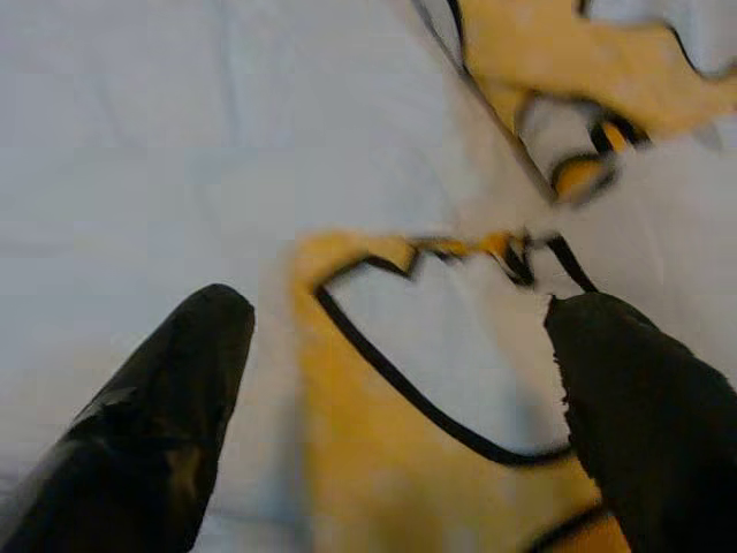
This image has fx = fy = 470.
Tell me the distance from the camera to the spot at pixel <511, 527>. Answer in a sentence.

The estimated depth of the spot at pixel <511, 527> from the camera is 5.3 inches.

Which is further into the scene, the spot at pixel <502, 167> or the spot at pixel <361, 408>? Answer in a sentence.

Of the spot at pixel <502, 167> and the spot at pixel <361, 408>, the more distant from the viewpoint is the spot at pixel <502, 167>.

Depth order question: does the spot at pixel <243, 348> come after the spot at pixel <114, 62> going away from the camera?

no

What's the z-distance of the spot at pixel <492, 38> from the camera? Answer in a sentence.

The distance from the camera to the spot at pixel <492, 38> is 9.4 inches.

